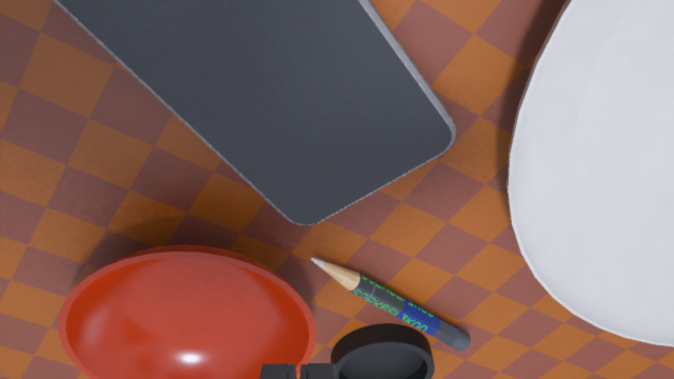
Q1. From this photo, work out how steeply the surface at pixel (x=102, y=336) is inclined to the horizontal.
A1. Roughly 46°

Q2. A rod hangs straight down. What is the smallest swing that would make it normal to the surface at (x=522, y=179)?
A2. Roughly 36°

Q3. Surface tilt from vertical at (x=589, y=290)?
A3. Roughly 56°

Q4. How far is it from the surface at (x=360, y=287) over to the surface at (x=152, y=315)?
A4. Roughly 0.095 meters

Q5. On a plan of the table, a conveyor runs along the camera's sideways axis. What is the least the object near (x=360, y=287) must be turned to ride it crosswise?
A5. Roughly 44°

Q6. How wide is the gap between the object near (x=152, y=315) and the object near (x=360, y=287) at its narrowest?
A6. Roughly 0.015 meters

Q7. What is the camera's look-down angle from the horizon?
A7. Roughly 50°

